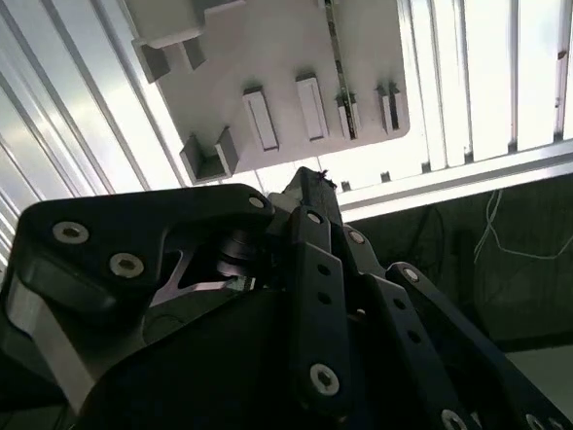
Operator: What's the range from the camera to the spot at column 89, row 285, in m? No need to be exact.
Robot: 0.07 m or so.
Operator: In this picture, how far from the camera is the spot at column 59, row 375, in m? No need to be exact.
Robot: Looks like 0.07 m.
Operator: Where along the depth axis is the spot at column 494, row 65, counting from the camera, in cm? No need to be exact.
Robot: Roughly 32 cm.
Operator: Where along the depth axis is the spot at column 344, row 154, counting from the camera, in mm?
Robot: 372 mm.
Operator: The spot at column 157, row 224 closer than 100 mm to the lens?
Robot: Yes.
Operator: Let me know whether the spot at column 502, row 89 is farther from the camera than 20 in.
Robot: No.
